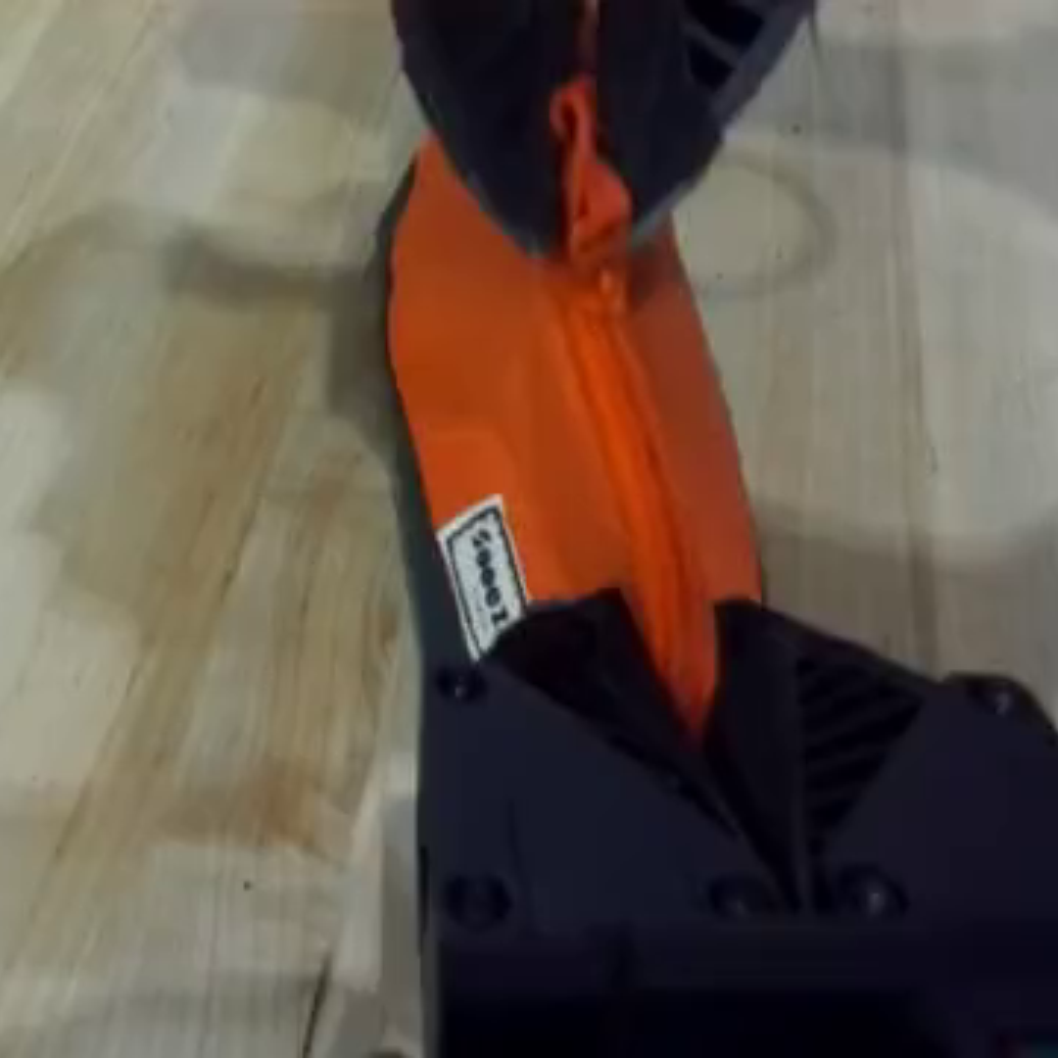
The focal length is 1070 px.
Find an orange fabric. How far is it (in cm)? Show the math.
Position in the image: (548, 351)
Edges: (420, 470), (716, 381)
Apparent size = √((716 - 420)² + (470 - 381)²) = 309 px
Real size ≈ 6.0 cm
Depth = focal length × real size / apparent size = 1070 × 6.0 / 309 = 20.8 cm
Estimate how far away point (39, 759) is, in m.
0.257
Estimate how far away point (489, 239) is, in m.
0.208
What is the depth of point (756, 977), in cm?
11.0
